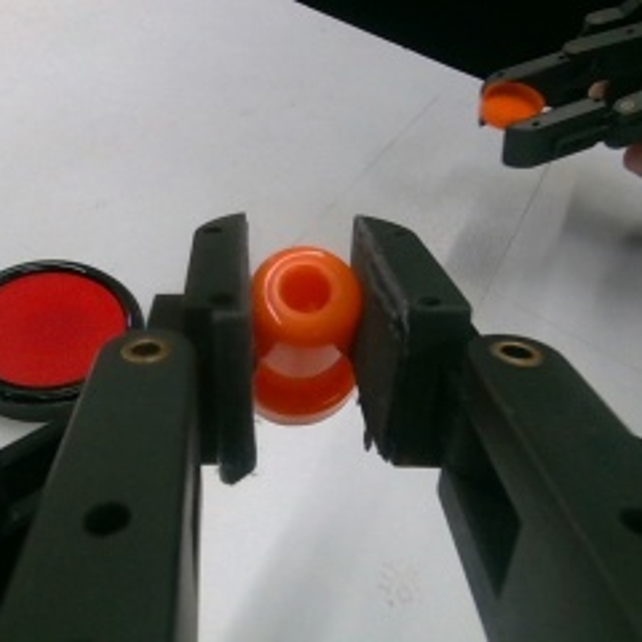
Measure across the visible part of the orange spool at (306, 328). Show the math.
Physical span ≈ 3.2 cm
Opposite edges: (306, 247), (306, 421)
Span in pixels = 421 − 247 = 174 px
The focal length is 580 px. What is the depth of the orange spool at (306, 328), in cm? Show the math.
Depth = focal length × physical span ÷ span in pixels = 580 × 3.2 ÷ 174 = 10.7 cm
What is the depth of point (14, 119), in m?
0.315
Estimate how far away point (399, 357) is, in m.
0.083
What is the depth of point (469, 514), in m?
0.077
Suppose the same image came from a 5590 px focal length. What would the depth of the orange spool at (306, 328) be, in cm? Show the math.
Depth = focal length × physical span ÷ span in pixels = 5590 × 3.2 ÷ 174 = 102.8 cm
